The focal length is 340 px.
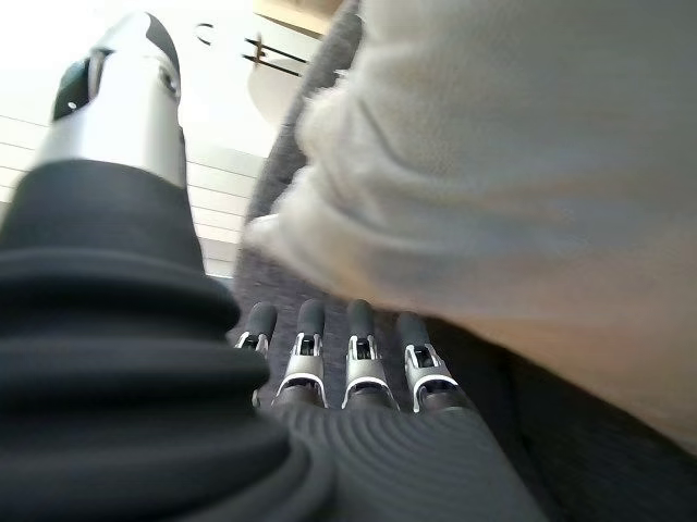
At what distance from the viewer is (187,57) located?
117.5 centimetres

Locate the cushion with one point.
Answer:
[522, 162]
